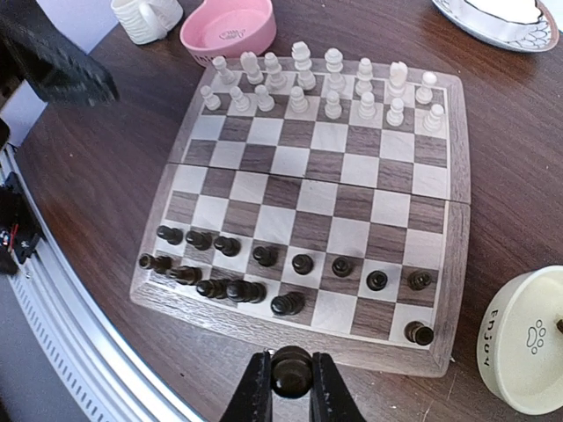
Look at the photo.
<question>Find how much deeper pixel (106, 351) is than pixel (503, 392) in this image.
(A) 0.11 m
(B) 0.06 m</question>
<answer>(A) 0.11 m</answer>
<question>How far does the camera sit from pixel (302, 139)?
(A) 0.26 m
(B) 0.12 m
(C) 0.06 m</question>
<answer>(A) 0.26 m</answer>
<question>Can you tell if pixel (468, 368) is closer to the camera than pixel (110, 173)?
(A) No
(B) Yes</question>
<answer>(B) Yes</answer>
